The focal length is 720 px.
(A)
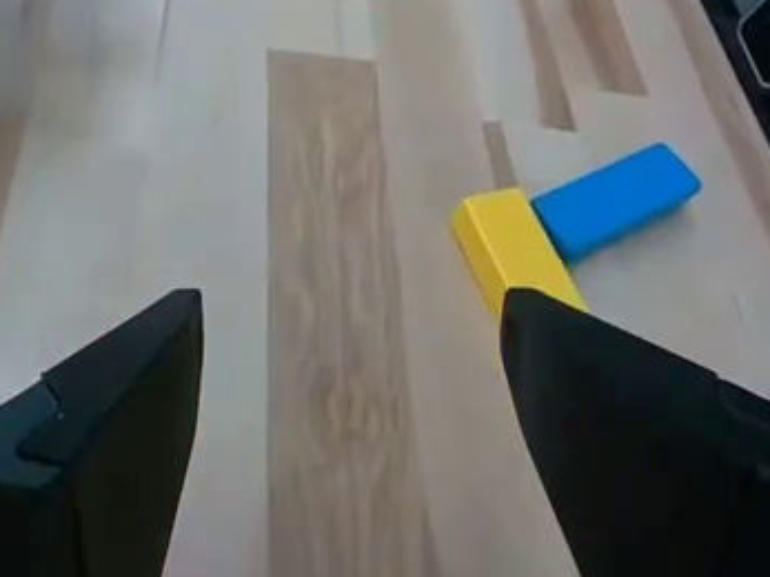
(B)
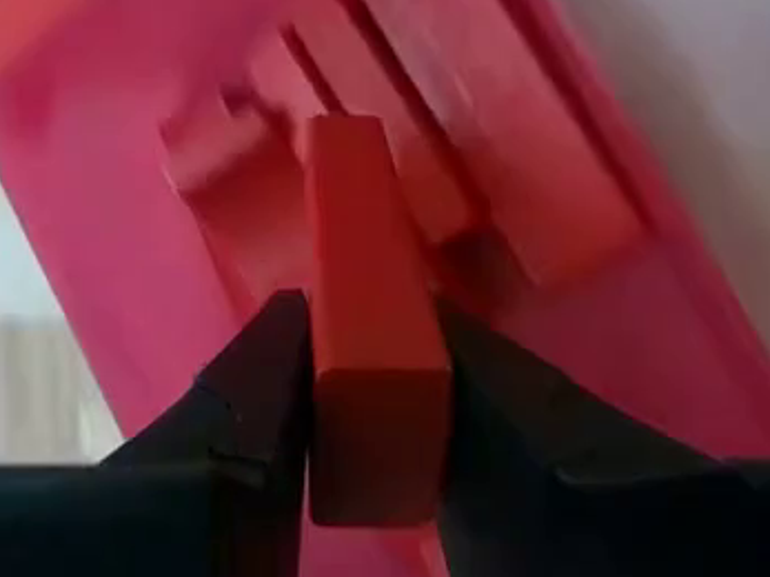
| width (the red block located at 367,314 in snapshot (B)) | 0.5 inches. |
